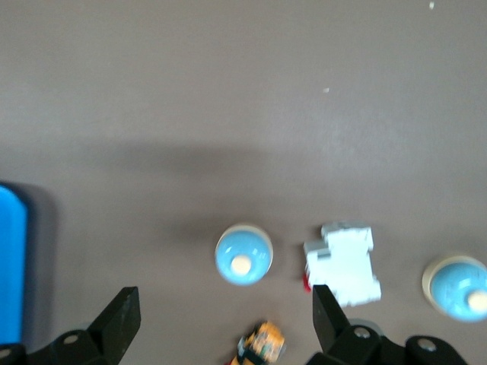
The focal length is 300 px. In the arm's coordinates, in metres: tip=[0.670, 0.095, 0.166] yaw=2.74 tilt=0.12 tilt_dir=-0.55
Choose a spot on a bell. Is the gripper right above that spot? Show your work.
Bell: pixel (243, 255)
Spot straight below the gripper: (251, 221)
Offset right in the picture ≈ -0.005 m
Offset up in the picture ≈ -0.026 m
Picture right, in the arm's axes = (cos(yaw), sin(yaw)) = (cos(2.74), sin(2.74)) = (-0.920, 0.391)
Picture up, in the arm's axes = (-sin(yaw), cos(yaw)) = (-0.391, -0.920)
Move = offset right · picture right + offset up · picture up = -0.005 · (-0.920, 0.391) + (-0.026) · (-0.391, -0.920) = (0.015, 0.022) m
Target = tip + move = (0.670, 0.095) + (0.015, 0.022) = (0.685, 0.117) m
Distance to move = √(0.015² + 0.022²) = 0.027 m
Lined up (within 0.02 m)? 0.027 ≥ 0.02, so no
